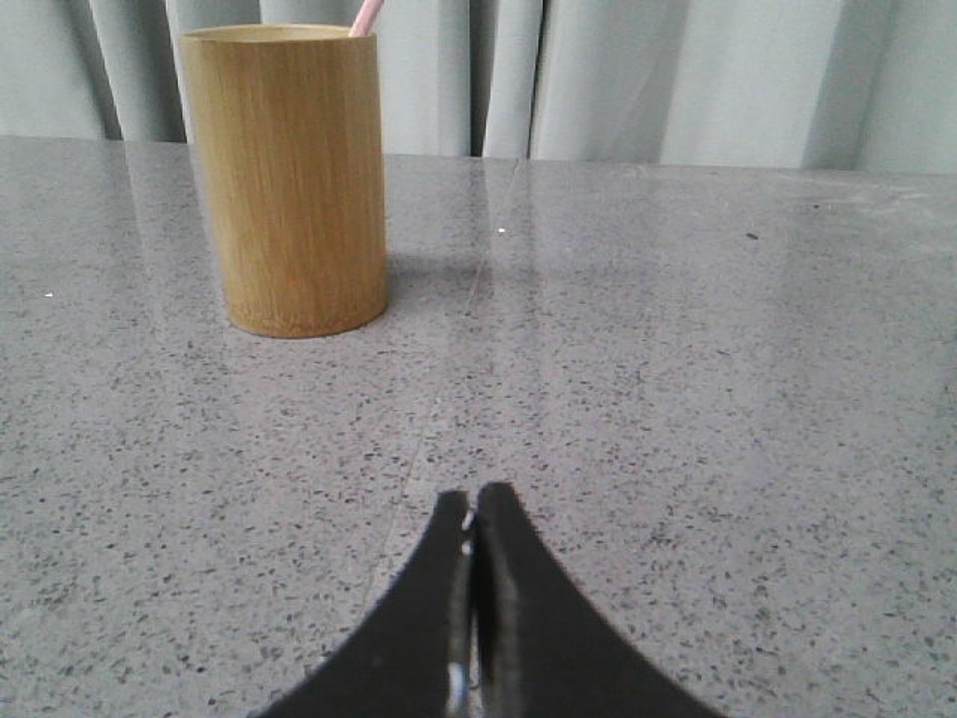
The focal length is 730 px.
(1) fingertips to the bamboo cylinder at pixel (290, 175), forward component along the gripper's pointing direction only? Give it in centimetres. Format: JSON
Solution: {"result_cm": 21.1}
(2) In which lateral direction, left or right, does the bamboo cylinder at pixel (290, 175) sit relative to the gripper? Format: JSON
Solution: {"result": "left"}
(3) Teleop check: in the wrist view, should I jog up or down to line up with the bamboo cylinder at pixel (290, 175), and how far? Give it in centimetres. Format: JSON Use signs: + is down.
Solution: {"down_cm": -2.8}
